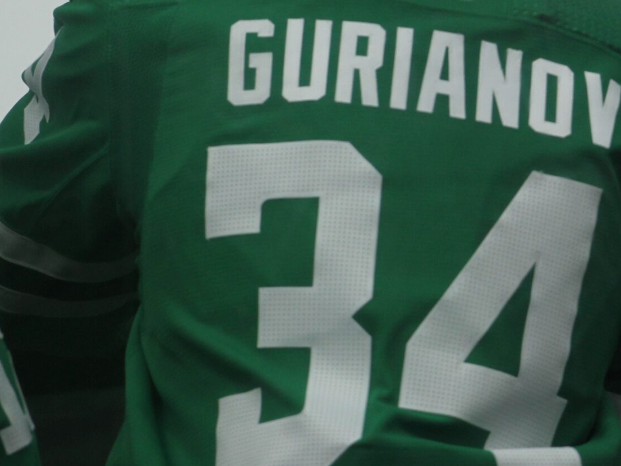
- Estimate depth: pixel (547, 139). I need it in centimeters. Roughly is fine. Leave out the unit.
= 228
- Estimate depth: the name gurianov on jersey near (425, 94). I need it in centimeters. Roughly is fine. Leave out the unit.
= 226
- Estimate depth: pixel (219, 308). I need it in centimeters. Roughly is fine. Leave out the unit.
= 220
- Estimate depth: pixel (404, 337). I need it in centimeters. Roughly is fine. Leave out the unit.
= 217
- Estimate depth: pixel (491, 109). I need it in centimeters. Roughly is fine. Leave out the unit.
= 227
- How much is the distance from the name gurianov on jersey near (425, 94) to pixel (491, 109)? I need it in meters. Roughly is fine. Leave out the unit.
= 0.06
